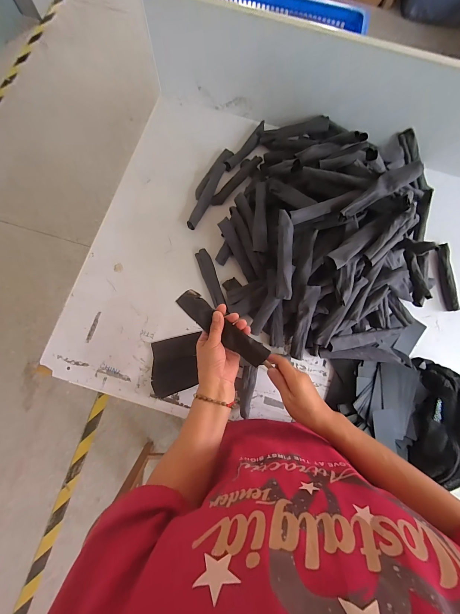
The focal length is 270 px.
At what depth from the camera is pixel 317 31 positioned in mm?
676

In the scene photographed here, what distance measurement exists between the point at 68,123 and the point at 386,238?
2143 millimetres

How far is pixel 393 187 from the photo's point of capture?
52.4 cm

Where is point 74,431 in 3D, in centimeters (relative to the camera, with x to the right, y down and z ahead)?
(-79.3, 63.3, 136.0)

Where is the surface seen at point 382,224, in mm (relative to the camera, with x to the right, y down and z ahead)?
(307, -167, 537)

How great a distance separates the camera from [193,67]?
742mm

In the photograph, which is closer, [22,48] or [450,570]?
[450,570]

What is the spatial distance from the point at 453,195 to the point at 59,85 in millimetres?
2412

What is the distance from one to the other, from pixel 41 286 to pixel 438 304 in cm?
181.9

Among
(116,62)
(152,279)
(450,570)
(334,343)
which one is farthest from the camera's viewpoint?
(116,62)

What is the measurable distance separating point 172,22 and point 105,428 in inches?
61.32

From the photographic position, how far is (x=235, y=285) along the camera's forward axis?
694 millimetres

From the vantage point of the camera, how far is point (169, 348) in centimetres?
66.2

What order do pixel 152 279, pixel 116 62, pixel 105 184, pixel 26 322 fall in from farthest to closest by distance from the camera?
pixel 116 62 → pixel 105 184 → pixel 26 322 → pixel 152 279

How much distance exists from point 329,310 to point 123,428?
122.0 cm

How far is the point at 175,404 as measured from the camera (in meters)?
0.633

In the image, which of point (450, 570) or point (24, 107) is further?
point (24, 107)

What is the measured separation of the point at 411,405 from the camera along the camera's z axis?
61.7cm

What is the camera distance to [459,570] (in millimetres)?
215

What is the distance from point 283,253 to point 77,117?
2013mm

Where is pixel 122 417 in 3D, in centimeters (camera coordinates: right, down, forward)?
(-54.4, 55.8, 135.2)

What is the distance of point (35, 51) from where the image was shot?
1.852 m

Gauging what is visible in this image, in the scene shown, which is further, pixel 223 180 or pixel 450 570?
pixel 223 180
